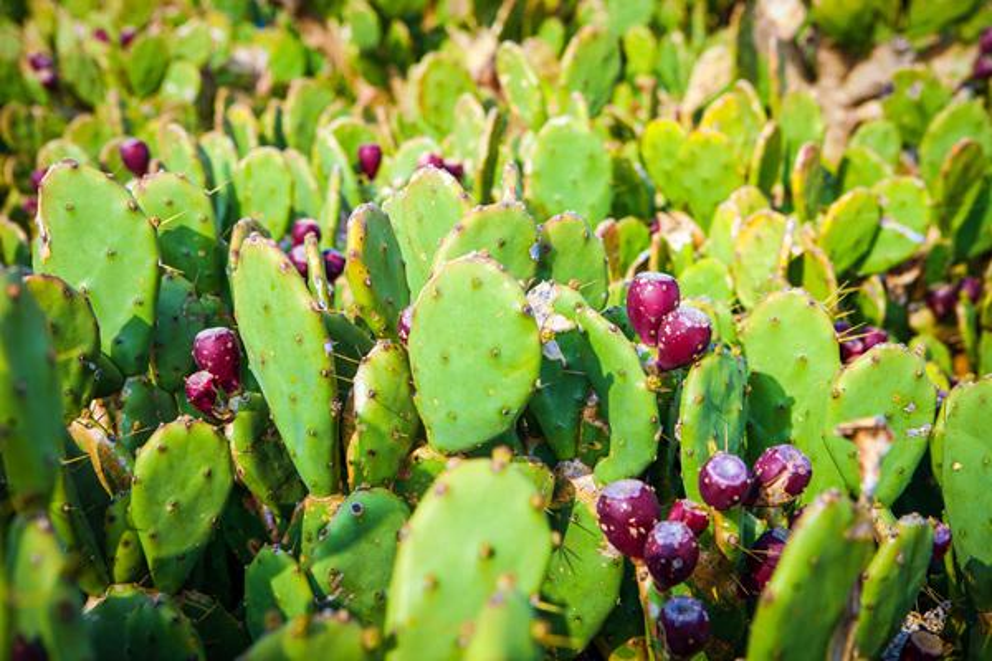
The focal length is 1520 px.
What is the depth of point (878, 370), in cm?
77.8
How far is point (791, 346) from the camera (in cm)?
81.6
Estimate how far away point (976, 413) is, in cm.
75.5
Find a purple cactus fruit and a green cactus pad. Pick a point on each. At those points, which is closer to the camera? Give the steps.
Purple cactus fruit: pixel (627, 514), depth ≈ 65.5 cm
Green cactus pad: pixel (288, 357), depth ≈ 72.8 cm
Depths: 65.5 < 72.8
Closer to the camera: purple cactus fruit
